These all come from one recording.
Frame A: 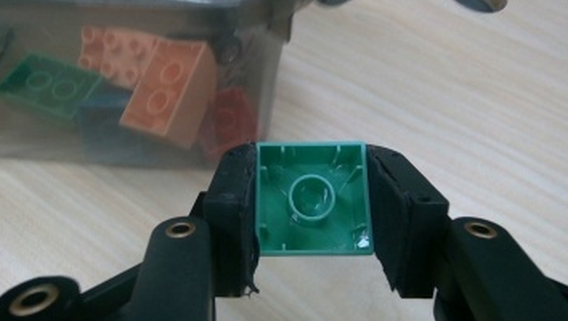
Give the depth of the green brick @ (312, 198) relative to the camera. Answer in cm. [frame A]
10 centimeters
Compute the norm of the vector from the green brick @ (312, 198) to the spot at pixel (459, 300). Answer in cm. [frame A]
4 centimeters
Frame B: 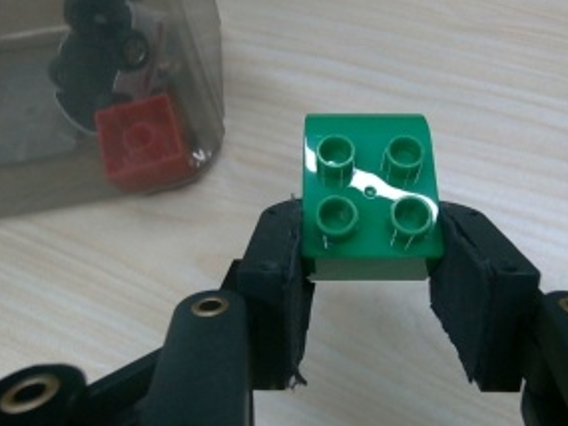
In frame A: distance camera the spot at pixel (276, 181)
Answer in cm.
10 centimeters
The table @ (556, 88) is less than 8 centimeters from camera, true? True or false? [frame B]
false
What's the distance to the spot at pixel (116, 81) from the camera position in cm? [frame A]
20 centimeters
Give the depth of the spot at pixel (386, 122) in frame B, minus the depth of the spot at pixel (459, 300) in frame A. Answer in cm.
4 centimeters
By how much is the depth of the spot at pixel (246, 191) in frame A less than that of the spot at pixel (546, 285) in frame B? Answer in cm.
8 centimeters
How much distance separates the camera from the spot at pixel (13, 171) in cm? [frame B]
22 centimeters
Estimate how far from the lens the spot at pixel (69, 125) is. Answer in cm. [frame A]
19 centimeters
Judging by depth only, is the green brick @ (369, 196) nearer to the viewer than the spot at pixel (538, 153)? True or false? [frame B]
true
